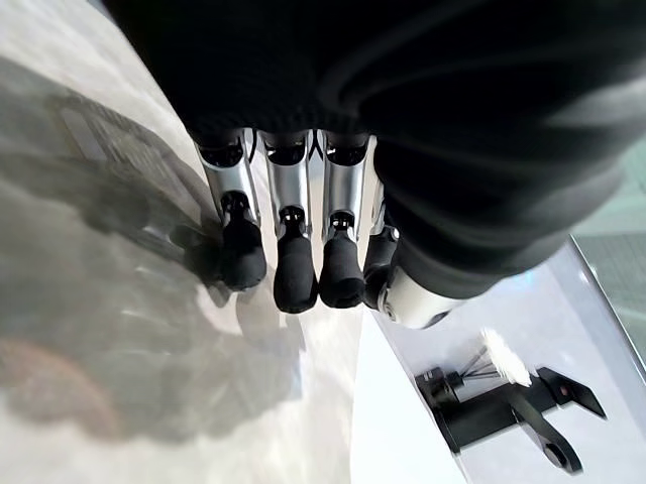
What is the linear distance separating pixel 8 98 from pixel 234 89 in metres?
0.066

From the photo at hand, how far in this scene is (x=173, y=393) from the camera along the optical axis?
8.3 centimetres

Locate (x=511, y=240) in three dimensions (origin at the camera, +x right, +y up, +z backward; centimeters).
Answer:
(3.5, 0.4, -6.1)

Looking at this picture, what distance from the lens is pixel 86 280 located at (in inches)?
2.80

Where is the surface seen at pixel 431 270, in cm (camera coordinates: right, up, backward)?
(2.6, -0.2, -7.9)

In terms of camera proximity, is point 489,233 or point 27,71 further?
point 27,71

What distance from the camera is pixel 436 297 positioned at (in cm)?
9.0

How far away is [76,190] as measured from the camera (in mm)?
78

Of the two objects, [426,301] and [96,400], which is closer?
[96,400]

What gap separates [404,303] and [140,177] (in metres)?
0.099

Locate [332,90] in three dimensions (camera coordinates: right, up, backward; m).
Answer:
(0.001, 0.034, -0.061)

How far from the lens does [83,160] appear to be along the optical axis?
0.295 ft

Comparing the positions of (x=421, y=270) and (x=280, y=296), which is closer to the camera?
(x=421, y=270)

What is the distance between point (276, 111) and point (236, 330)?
88 millimetres

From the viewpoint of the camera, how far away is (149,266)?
3.72 inches

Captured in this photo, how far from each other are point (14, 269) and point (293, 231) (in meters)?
0.091

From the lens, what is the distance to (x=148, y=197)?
0.107m

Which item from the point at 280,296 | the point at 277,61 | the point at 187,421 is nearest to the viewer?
the point at 277,61

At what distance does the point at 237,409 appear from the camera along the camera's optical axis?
0.334ft

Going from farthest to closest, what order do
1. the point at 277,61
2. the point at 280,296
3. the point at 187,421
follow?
the point at 280,296, the point at 187,421, the point at 277,61

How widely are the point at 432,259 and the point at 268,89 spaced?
52 millimetres

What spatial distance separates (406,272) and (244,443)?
0.231 ft

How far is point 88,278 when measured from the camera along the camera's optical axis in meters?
0.072
